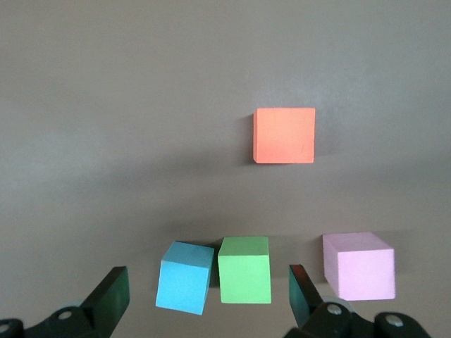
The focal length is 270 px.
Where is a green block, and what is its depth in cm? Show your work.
Position in the image: (243, 256)
Edge pixels: (242, 237), (245, 303)
Size in pixels = √((245 - 242)² + (303 - 237)²) = 66 px
Actual size ≈ 7.9 cm
Depth = focal length · actual size / size in pixels = 270 · 7.9 / 66 = 32.3 cm
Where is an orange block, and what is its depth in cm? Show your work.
Position in the image: (284, 130)
Edge pixels: (254, 135), (313, 135)
Size in pixels = 313 - 254 = 59 px
Actual size ≈ 6.4 cm
Depth = focal length · actual size / size in pixels = 270 · 6.4 / 59 = 29.3 cm
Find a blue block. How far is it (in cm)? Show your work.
Position in the image: (185, 270)
Edge pixels: (178, 310), (190, 244)
Size in pixels = √((190 - 178)² + (310 - 244)²) = 67 px
Actual size ≈ 8.1 cm
Depth = focal length · actual size / size in pixels = 270 · 8.1 / 67 = 32.6 cm
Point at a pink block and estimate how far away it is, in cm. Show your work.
Position in the image: (359, 260)
Edge pixels: (324, 267), (394, 265)
Size in pixels = √((394 - 324)² + (267 - 265)²) = 70 px
Actual size ≈ 8.1 cm
Depth = focal length · actual size / size in pixels = 270 · 8.1 / 70 = 31.2 cm
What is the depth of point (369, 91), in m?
0.337
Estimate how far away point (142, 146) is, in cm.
36.7
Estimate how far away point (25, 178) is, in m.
0.385
